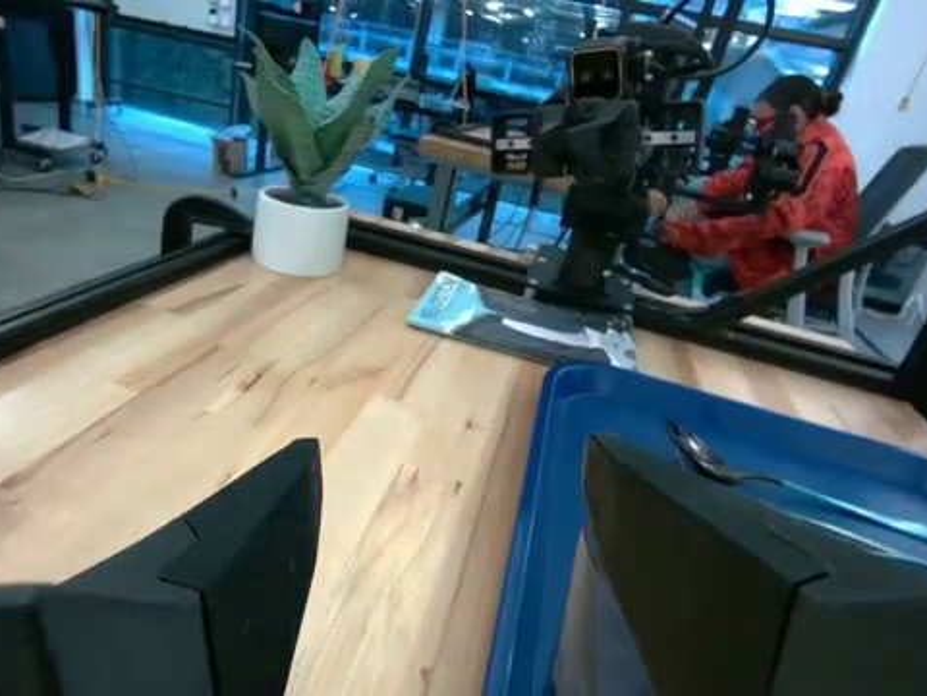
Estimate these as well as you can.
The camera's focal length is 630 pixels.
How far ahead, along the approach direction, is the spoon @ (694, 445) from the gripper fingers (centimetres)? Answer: 32.9 centimetres.
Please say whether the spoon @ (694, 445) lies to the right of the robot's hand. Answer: Yes.
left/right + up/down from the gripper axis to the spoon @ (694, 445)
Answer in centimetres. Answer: Right 21.8 centimetres and down 17.3 centimetres.
